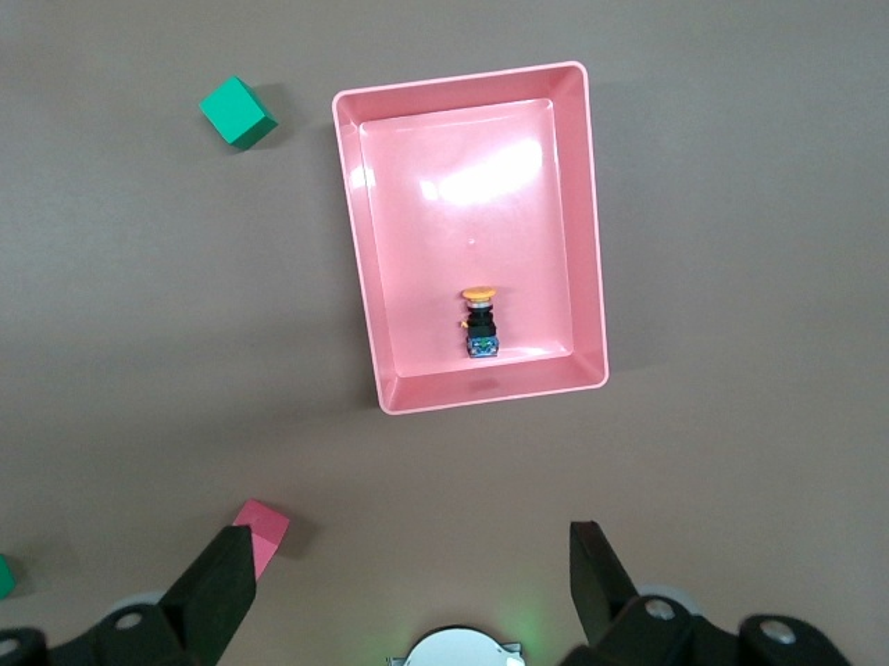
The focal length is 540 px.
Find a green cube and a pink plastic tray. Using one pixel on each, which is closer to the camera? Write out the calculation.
Green cube: at (232, 107), depth: about 53.7 cm
Pink plastic tray: at (467, 169), depth: about 60.4 cm
Compare the depths: 53.7 < 60.4
Answer: green cube
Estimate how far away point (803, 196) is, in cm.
62.0
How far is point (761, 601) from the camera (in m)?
0.743
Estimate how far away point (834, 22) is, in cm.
58.0
